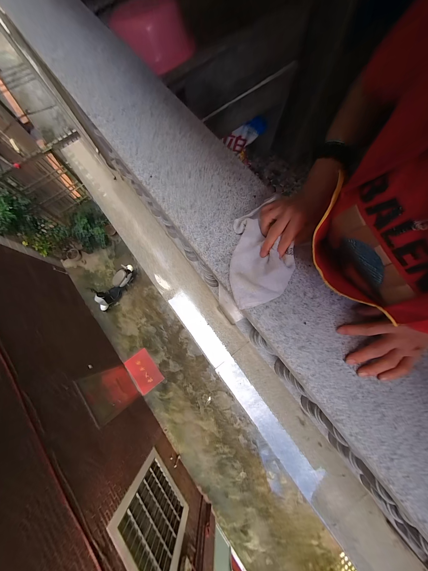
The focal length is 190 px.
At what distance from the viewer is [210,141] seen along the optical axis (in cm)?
42.6

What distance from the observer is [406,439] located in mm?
280

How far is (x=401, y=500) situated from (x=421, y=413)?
11.9 centimetres

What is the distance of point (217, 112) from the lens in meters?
0.974

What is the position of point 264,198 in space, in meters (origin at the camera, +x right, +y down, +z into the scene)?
(0.103, -0.175, 0.386)

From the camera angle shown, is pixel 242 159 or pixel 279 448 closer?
pixel 279 448

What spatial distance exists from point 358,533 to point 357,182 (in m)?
1.643

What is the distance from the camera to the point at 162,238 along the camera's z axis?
1347 millimetres

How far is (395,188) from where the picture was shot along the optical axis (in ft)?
0.617

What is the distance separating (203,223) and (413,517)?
544 mm

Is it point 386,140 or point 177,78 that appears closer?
point 386,140

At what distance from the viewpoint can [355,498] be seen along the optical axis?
3.346 feet

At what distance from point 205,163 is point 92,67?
42.8 cm

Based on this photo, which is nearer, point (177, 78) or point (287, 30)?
point (177, 78)

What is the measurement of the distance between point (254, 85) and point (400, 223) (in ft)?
4.064

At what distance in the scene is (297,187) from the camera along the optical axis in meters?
1.486

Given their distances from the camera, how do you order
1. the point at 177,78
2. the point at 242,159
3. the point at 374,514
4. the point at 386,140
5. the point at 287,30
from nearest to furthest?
the point at 386,140 < the point at 177,78 < the point at 287,30 < the point at 374,514 < the point at 242,159

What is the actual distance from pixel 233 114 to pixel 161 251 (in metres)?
0.883

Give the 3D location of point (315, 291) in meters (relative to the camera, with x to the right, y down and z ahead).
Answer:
(0.179, 0.010, 0.338)

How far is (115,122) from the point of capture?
17.48 inches

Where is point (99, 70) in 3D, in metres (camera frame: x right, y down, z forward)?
(-0.290, -0.543, 0.486)

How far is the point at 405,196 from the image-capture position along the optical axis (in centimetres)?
18.4

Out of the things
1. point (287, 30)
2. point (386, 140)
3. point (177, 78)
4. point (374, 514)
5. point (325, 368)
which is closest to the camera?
point (386, 140)
